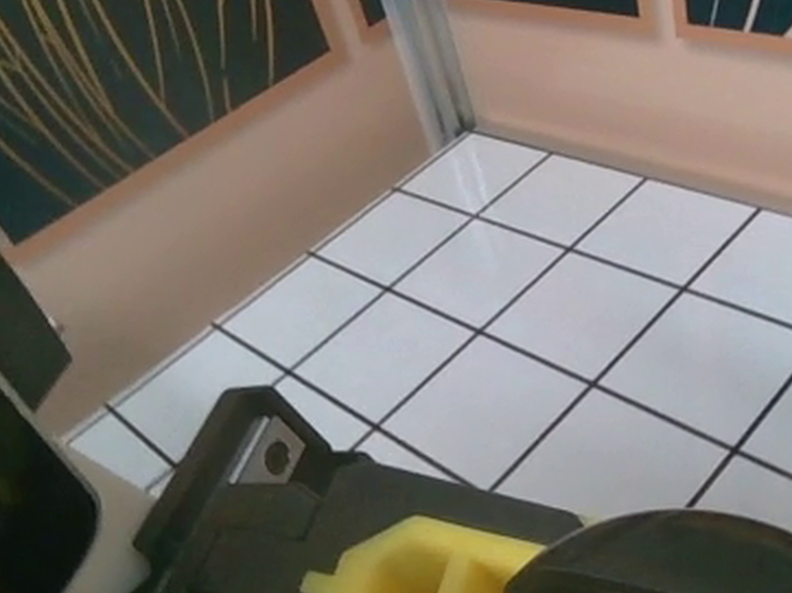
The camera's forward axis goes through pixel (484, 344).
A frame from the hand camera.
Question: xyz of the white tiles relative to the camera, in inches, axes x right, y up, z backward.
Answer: [6.4, 0.1, -21.0]

